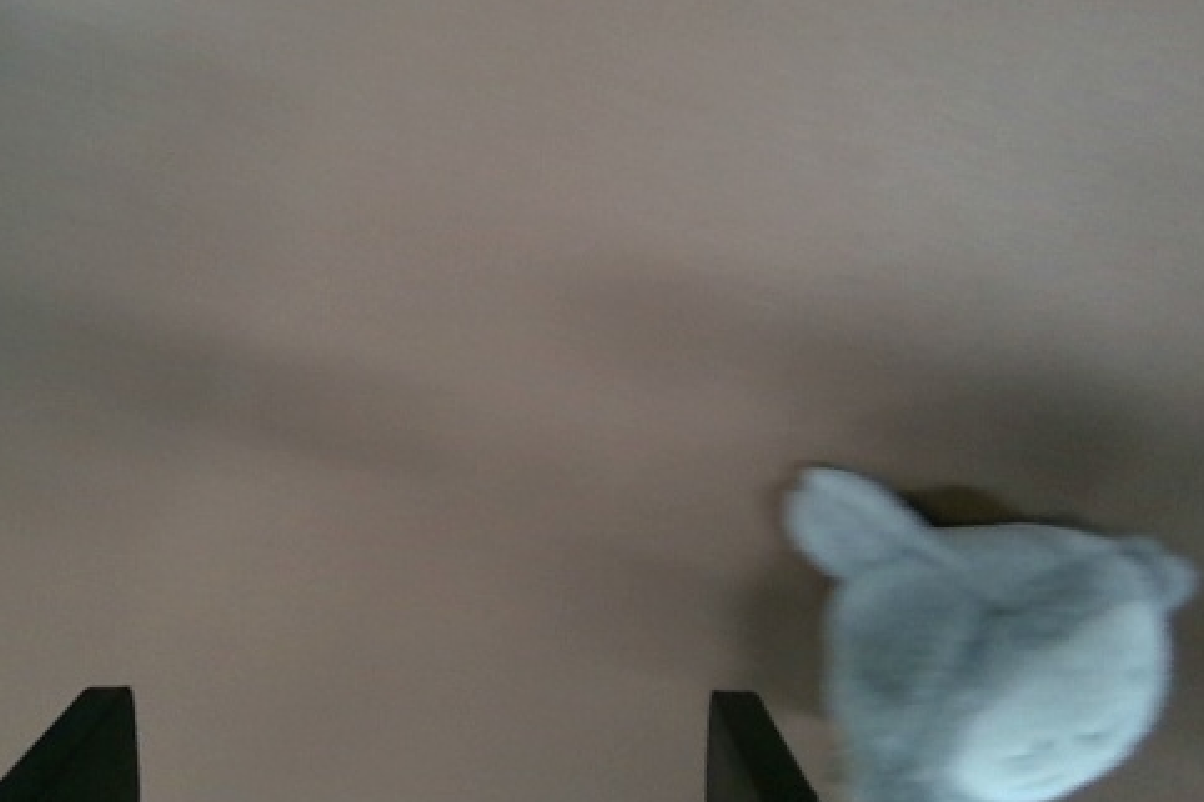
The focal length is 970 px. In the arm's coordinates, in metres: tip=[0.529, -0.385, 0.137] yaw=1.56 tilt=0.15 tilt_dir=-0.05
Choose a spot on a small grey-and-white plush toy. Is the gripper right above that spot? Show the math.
Small grey-and-white plush toy: at (1000, 650)
Spot straight below the gripper: (451, 478)
Gap right in the image ≈ 0.155 m
Gap up in the image ≈ -0.042 m
Image right, in the arm's axes = (cos(yaw), sin(yaw)) = (cos(1.56), sin(1.56)) = (0.011, 1.000)
Image up, in the arm's axes = (-sin(yaw), cos(yaw)) = (-1.000, 0.011)
Move = gap right * image right + gap up * image up = 0.155 * (0.011, 1.000) + (-0.042) * (-1.000, 0.011) = (0.044, 0.155) m
New position = tip + move = (0.529, -0.385) + (0.044, 0.155) = (0.573, -0.230) m
Length of the move = sqrt(0.044^2 + 0.155^2) = 0.161 m
Lined up (within 0.02 m)? 0.161 >= 0.02, so no
